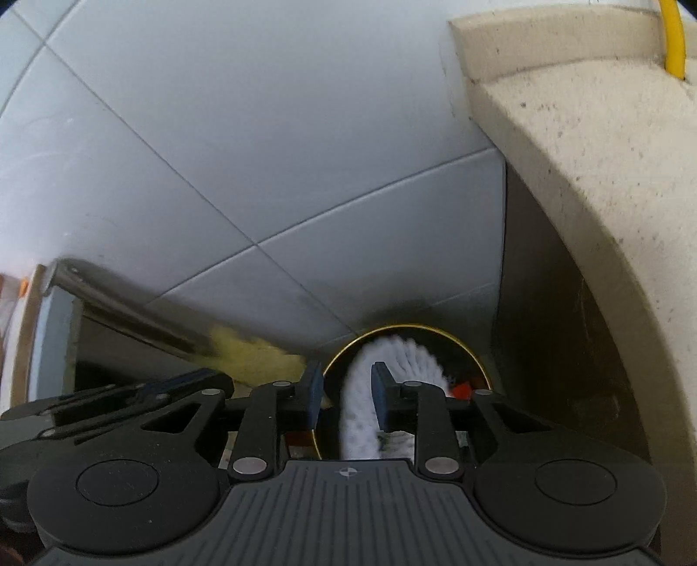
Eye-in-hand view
<question>Depth to the spot at x=399, y=163, please. (in mm) Tell me briefly.</question>
<answer>229 mm from the camera.</answer>
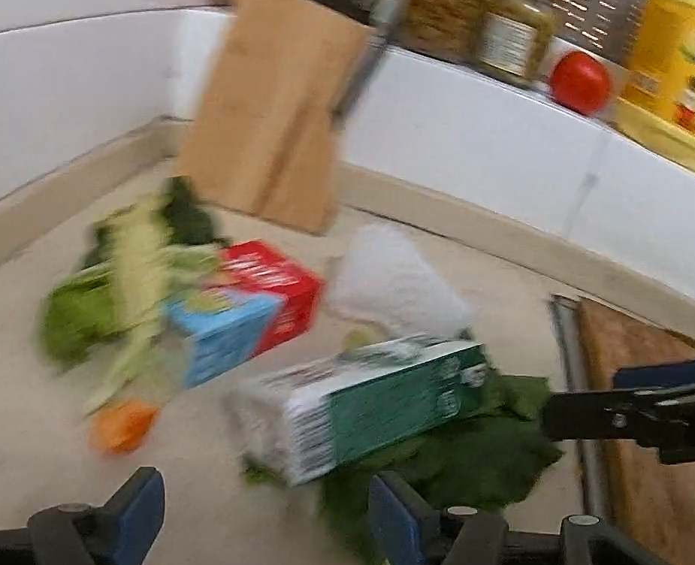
<question>Depth to the spot at x=161, y=355, please. (in mm) Tell me briefly.</question>
<answer>308 mm from the camera.</answer>
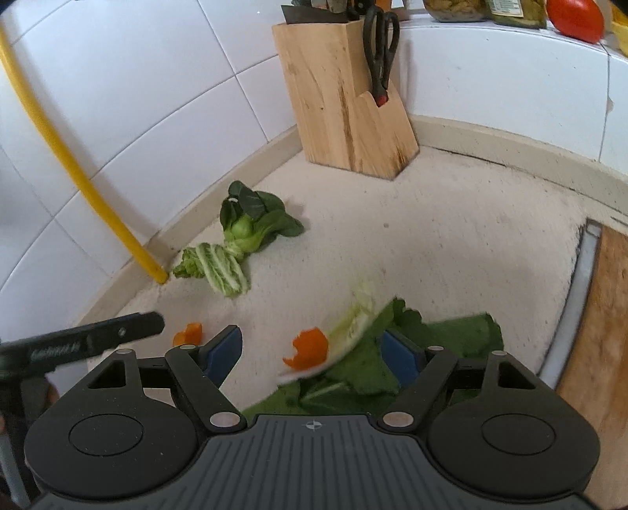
<question>Depth to the spot at x=542, y=153, please. (in mm) Tell me briefly.</question>
<answer>234 mm from the camera.</answer>
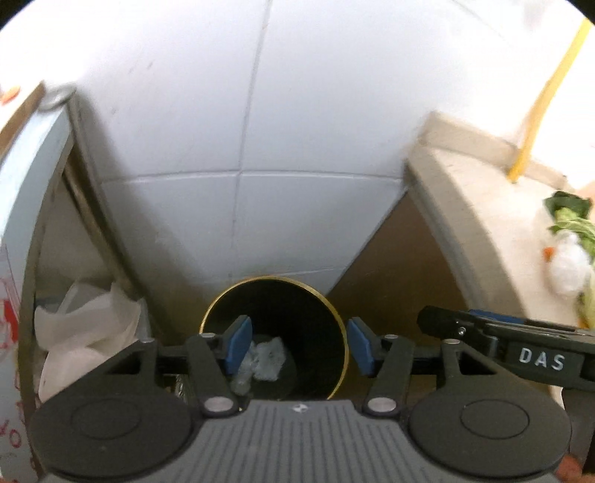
<question>Depth to the spot at x=321, y=254, please. (in mm) Tell me briefly.</question>
<answer>478 mm from the camera.</answer>
